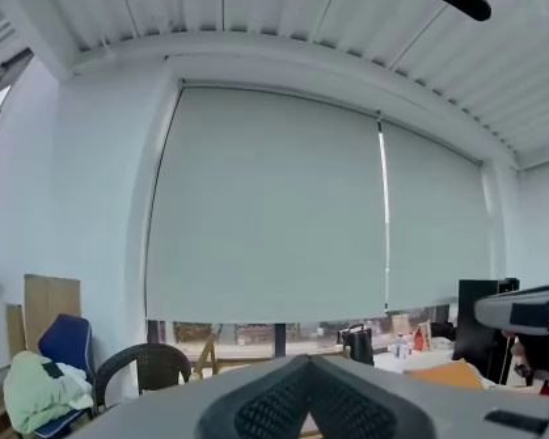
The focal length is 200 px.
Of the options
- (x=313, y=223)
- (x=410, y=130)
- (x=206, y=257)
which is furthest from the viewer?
(x=410, y=130)

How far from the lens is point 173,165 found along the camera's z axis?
1.381 m

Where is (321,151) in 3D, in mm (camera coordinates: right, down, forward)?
(361, -552, 1549)

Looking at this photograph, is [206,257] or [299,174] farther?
[299,174]

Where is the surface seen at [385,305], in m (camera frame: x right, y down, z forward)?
(0.886, 0.675, 1.318)

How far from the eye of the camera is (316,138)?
5.160ft

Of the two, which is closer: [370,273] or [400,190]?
[370,273]

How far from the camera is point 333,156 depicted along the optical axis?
5.095 feet

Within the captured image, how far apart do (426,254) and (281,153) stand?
5.110 ft

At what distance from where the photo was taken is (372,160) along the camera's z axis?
160.6 cm

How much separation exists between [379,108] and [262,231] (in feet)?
5.449

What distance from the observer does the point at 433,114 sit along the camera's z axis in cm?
164.6

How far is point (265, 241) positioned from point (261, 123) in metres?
0.924

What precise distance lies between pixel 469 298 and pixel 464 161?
186.6 cm

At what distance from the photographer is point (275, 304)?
4.025 feet

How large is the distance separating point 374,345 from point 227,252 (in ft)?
4.946

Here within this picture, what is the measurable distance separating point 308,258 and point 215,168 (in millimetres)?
906

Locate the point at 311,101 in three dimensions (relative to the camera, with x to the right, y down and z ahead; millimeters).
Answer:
(292, -1056, 1667)

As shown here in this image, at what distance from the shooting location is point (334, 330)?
1.525m

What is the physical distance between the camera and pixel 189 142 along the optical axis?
1436mm

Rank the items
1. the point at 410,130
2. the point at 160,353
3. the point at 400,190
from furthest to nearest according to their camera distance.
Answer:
the point at 410,130 > the point at 400,190 > the point at 160,353

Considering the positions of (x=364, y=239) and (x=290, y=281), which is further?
(x=364, y=239)

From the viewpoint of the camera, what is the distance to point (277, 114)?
1581mm
